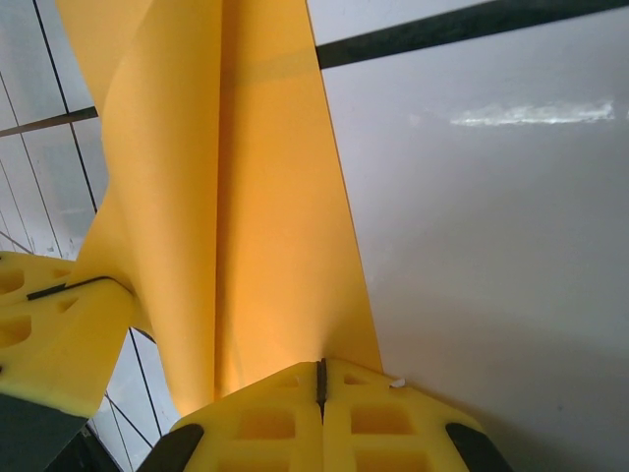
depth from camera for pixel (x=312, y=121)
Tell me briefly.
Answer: About 7.4 cm.
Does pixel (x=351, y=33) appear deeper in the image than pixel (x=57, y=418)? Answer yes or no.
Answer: no
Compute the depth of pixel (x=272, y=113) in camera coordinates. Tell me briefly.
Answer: Depth: 8.0 cm.
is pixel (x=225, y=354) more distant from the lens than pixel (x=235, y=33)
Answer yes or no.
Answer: yes
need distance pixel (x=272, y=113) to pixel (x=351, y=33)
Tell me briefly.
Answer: Estimated: 2.4 cm.
